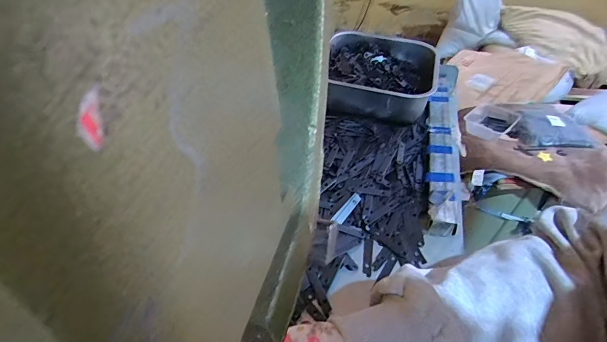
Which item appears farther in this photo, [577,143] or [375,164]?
[577,143]

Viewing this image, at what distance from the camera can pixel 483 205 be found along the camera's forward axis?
40.02 inches

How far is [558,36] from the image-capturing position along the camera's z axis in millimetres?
1930

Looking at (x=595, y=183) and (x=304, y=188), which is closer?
(x=304, y=188)

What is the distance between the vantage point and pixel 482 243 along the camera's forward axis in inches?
41.47

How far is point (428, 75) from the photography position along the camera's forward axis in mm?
631

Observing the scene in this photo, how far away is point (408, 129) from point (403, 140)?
2.6 cm

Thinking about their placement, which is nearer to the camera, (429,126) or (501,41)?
(429,126)

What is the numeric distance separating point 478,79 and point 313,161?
1.92 meters

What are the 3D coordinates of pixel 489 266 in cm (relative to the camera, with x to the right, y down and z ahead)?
(14.7, 7.5, 30.8)

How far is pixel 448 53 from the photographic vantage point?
2.21 meters

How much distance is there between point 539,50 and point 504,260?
2074 millimetres

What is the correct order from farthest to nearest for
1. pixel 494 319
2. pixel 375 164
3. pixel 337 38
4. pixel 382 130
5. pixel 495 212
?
1. pixel 495 212
2. pixel 337 38
3. pixel 382 130
4. pixel 375 164
5. pixel 494 319

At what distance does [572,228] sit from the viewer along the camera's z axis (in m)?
0.32

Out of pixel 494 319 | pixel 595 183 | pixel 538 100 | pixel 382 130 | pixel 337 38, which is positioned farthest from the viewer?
pixel 538 100

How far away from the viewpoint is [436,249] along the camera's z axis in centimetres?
41.8

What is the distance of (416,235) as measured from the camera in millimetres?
429

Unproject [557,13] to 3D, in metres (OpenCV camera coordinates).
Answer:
(1.362, -0.840, 2.095)

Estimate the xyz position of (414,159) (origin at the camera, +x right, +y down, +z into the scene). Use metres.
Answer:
(0.147, -0.015, 0.517)

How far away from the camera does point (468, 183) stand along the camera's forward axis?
1006mm

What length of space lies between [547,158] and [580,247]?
0.73m

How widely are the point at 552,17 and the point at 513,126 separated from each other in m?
1.38

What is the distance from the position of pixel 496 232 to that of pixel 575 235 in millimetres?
780
